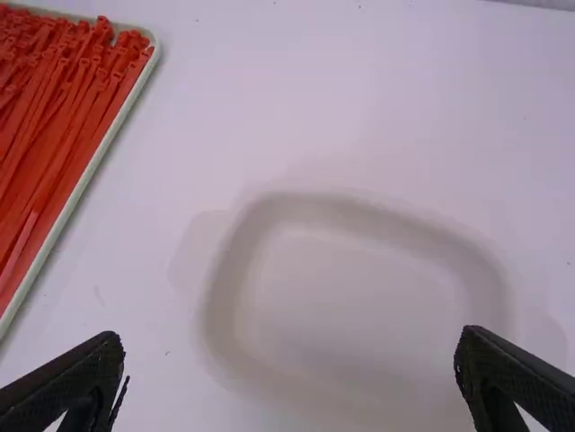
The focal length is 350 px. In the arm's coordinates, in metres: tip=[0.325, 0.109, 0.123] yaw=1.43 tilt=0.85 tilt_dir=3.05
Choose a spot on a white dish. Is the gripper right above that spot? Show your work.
White dish: pixel (349, 296)
Where the gripper would land: (307, 361)
Gap right in the picture ≈ 0.030 m
Gap up in the picture ≈ 0.043 m
Picture right, in the arm's axes = (cos(yaw), sin(yaw)) = (cos(1.43), sin(1.43)) = (0.140, 0.990)
Picture up, in the arm's axes = (-sin(yaw), cos(yaw)) = (-0.990, 0.140)
Move = gap right × picture right + gap up × picture up = 0.030 × (0.140, 0.990) + 0.043 × (-0.990, 0.140) = (-0.038, 0.036) m
New position = tip + move = (0.325, 0.109) + (-0.038, 0.036) = (0.287, 0.145) m
Distance to move = √((-0.038)² + 0.036²) = 0.052 m
Lined up (within 0.02 m)? 0.052 ≥ 0.02, so no
